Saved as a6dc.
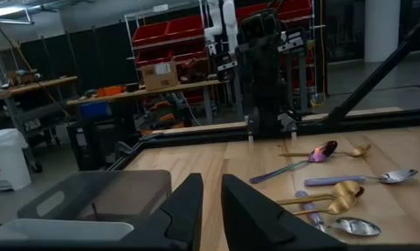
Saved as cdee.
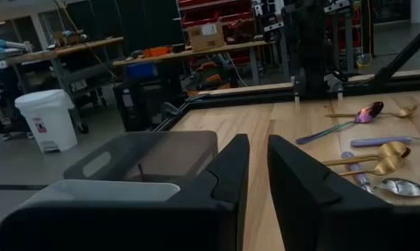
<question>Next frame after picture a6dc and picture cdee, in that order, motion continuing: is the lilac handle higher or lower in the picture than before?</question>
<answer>Higher</answer>
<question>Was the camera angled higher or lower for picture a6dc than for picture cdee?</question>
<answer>Higher</answer>
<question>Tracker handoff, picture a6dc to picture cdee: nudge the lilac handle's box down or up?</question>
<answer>Up</answer>
